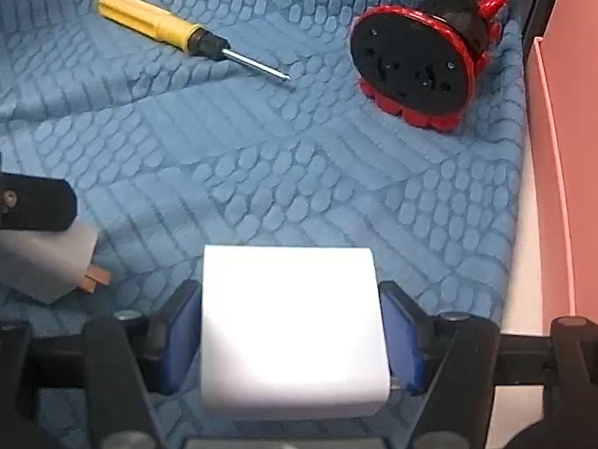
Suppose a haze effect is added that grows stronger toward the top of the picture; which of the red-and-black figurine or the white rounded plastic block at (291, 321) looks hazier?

the red-and-black figurine

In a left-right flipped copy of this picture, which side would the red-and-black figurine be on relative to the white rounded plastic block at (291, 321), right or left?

left

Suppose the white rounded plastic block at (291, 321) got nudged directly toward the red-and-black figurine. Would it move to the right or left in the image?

right

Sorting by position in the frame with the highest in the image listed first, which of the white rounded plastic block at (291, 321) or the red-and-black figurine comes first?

the red-and-black figurine

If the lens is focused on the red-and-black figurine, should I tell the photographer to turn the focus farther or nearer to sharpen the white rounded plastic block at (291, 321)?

nearer

